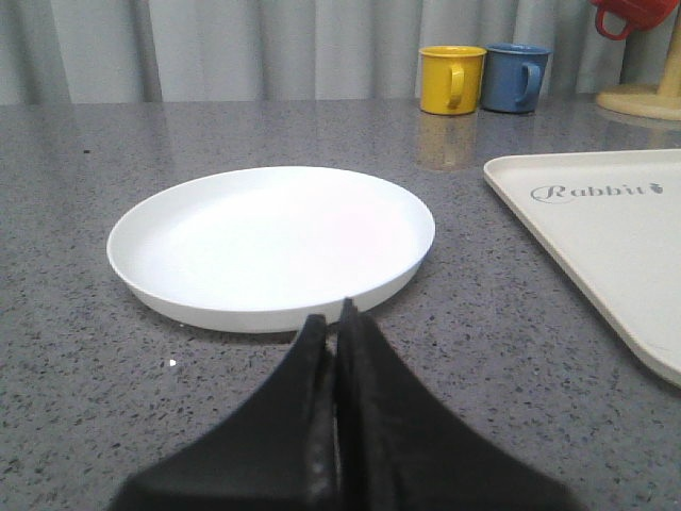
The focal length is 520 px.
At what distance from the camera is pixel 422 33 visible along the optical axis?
669mm

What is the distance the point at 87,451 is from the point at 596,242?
282mm

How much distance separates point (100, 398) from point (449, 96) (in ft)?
1.619

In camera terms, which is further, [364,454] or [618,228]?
[618,228]

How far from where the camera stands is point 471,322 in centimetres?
24.8

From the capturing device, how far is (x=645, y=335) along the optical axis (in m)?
0.234

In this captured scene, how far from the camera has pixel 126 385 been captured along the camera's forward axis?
0.694 feet

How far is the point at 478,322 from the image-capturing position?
9.74 inches

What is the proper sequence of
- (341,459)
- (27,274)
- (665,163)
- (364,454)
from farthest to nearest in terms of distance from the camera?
1. (665,163)
2. (27,274)
3. (341,459)
4. (364,454)

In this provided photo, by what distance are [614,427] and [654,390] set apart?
0.030 metres

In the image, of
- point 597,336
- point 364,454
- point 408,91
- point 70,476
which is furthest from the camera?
point 408,91

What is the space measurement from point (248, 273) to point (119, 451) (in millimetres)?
122

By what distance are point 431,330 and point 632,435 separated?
87mm

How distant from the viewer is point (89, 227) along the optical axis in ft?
1.146

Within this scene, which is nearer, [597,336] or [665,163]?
[597,336]

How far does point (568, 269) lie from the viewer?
0.898 feet

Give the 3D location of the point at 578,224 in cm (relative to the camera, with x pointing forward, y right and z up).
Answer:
(33.6, 15.1, 0.5)

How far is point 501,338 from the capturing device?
9.31 inches

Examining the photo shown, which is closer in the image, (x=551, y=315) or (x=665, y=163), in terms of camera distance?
(x=551, y=315)

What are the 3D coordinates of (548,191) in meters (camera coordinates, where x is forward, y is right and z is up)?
(0.387, 0.153, 0.030)

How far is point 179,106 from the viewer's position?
0.660m

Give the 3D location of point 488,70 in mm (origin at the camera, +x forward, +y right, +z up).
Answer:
(607, 171, 186)

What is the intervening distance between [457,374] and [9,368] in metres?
0.188
